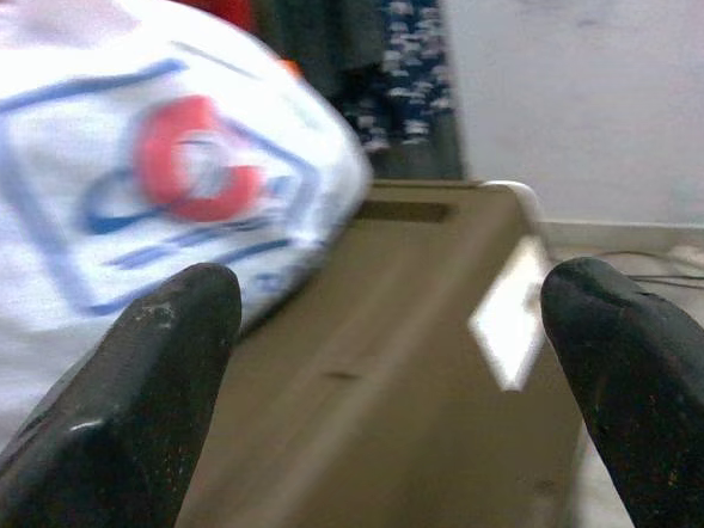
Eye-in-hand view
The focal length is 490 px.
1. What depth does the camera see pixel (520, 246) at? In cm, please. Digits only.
31.5
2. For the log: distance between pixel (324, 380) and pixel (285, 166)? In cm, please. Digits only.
12.0
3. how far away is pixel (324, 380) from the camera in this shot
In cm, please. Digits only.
22.5
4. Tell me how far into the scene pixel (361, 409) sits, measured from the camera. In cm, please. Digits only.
20.4
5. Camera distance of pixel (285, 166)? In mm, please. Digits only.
271
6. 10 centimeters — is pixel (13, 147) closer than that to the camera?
No
